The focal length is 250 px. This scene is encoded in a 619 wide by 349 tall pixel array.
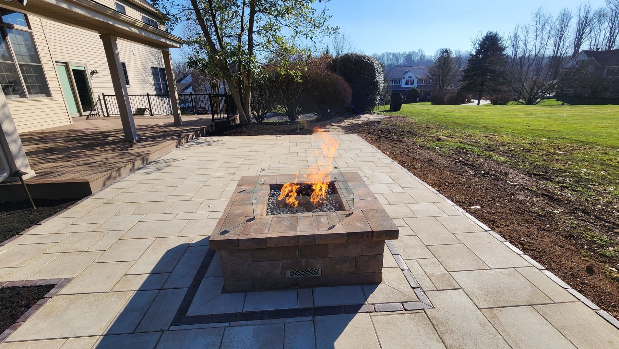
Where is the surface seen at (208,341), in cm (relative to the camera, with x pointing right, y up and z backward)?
(-77, -127, -193)

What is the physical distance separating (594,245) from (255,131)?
9.98 meters

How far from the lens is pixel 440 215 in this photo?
379 cm

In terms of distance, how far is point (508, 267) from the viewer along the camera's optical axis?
8.79 ft

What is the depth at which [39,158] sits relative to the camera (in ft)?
18.9

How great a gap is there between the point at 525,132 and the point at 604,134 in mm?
1981

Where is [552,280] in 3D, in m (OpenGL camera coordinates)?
(2.37, -1.04, -2.47)

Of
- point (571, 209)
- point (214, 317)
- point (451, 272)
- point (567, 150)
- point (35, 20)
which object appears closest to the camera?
point (214, 317)

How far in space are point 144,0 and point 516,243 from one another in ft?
72.8

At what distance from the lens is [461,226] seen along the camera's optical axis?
3472mm

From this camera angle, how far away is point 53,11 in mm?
5322

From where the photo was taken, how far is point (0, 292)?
94.5 inches

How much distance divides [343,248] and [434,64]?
163ft

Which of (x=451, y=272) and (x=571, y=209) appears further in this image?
(x=571, y=209)

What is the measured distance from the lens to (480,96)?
3323cm

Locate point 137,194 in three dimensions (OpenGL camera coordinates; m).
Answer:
(-3.12, -0.36, -4.56)

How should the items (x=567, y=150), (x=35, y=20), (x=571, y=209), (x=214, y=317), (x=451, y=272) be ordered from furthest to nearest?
(x=35, y=20) → (x=567, y=150) → (x=571, y=209) → (x=451, y=272) → (x=214, y=317)

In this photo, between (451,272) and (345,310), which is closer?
(345,310)

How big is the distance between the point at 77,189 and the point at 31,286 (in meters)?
2.53

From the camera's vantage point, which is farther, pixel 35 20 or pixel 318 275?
pixel 35 20

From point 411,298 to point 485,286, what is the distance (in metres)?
0.78

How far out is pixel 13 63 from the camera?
7.88 metres

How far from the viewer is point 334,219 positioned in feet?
8.06
